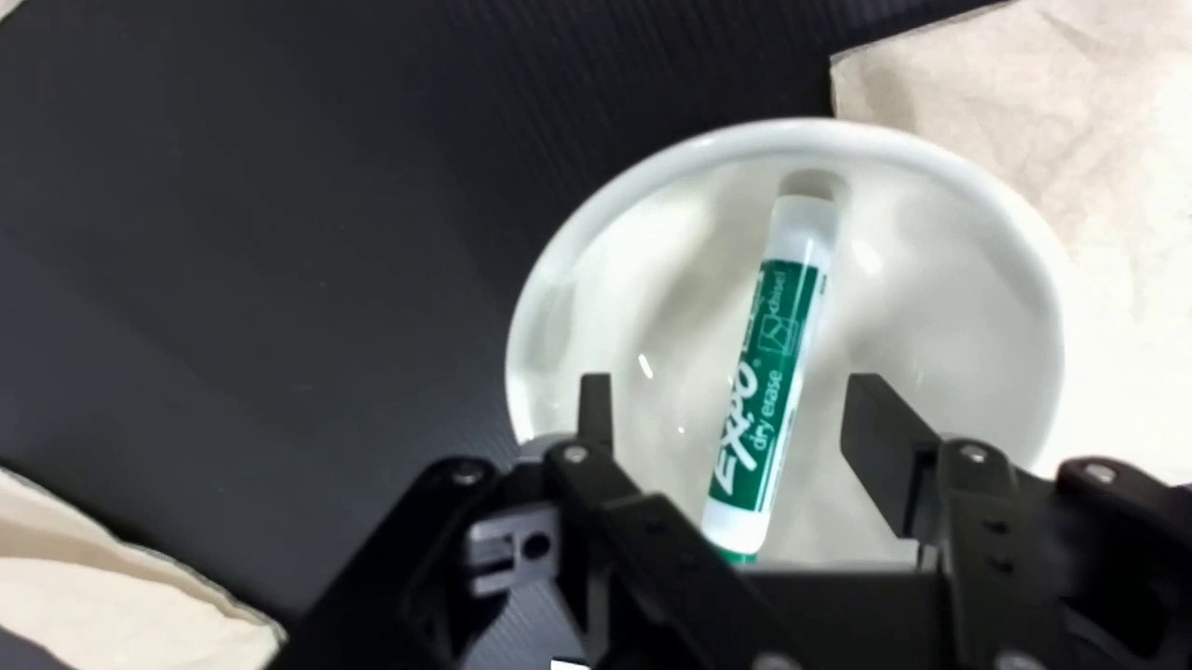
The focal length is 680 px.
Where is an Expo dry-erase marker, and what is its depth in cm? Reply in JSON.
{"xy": [772, 372], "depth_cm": 16.6}
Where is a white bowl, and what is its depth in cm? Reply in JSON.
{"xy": [959, 306], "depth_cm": 17.6}
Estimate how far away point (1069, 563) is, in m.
0.115
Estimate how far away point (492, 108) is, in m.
0.191
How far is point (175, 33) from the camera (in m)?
0.191
